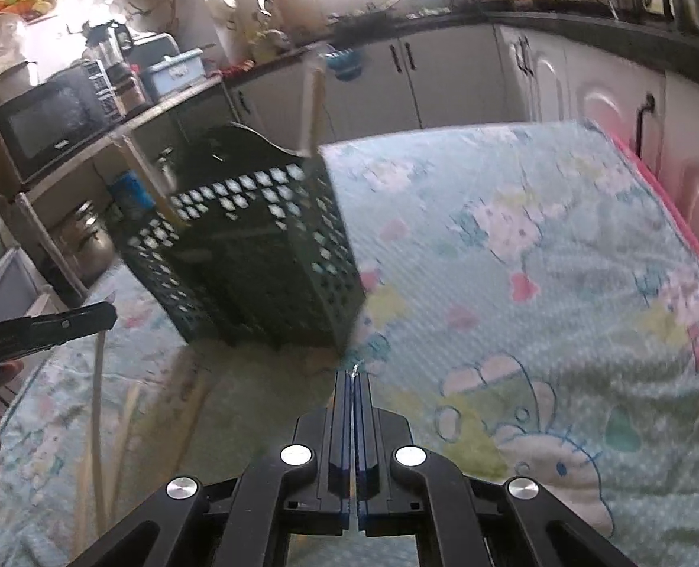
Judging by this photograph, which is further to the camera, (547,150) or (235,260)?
(547,150)

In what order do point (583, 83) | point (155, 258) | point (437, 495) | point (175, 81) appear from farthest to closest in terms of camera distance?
point (175, 81)
point (583, 83)
point (155, 258)
point (437, 495)

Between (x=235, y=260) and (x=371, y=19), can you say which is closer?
(x=235, y=260)

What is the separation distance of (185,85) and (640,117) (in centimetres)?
165.3

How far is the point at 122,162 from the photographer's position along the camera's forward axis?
1.361m

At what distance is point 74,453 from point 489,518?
36.8cm

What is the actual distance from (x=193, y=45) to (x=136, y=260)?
200.0 centimetres

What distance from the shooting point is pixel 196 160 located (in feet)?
0.885

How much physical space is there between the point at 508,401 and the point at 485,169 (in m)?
0.311

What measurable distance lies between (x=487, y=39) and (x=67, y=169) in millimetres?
1605

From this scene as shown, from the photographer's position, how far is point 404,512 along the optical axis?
6.4 centimetres

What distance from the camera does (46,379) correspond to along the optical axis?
1.171 ft

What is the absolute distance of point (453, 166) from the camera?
43.6cm

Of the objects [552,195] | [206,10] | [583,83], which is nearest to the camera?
[552,195]

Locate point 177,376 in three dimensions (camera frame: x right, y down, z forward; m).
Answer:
(-0.154, 0.082, 0.291)

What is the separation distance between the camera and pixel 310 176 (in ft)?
0.717

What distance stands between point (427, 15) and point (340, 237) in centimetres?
172.0

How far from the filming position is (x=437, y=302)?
27.0 cm

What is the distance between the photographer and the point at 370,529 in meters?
0.065

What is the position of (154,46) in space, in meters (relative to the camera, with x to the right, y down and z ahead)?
(-0.926, -1.137, 1.265)

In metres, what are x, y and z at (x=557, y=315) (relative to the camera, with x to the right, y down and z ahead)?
(0.144, 0.022, 0.222)

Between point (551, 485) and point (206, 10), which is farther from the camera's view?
point (206, 10)

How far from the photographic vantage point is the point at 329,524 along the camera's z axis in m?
0.066
